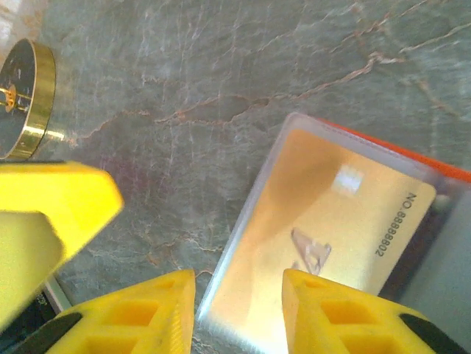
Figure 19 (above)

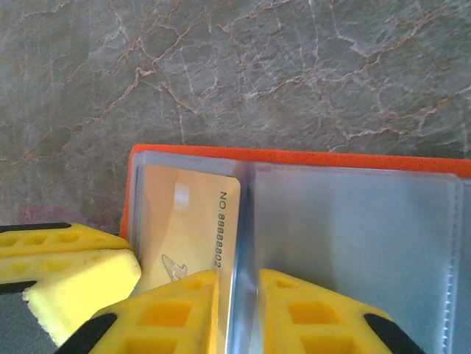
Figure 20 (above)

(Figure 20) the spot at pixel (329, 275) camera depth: 0.087 m
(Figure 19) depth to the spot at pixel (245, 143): 0.164 m
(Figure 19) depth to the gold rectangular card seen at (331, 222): 0.112 m
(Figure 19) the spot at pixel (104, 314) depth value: 0.064 m
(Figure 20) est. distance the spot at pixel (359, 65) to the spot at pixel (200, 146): 0.066 m
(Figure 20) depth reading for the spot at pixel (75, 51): 0.173 m
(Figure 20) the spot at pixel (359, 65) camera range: 0.088 m
